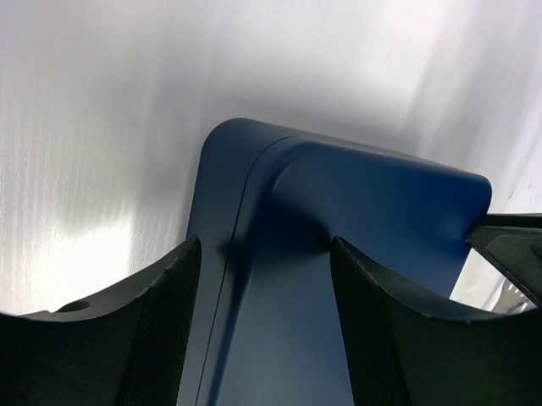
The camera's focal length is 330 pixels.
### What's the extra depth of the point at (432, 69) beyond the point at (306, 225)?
103 millimetres

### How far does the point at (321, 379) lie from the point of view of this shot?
183 millimetres

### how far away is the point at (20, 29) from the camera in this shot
119 millimetres

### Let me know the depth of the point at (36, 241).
146 millimetres

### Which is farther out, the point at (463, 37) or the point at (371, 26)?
the point at (463, 37)

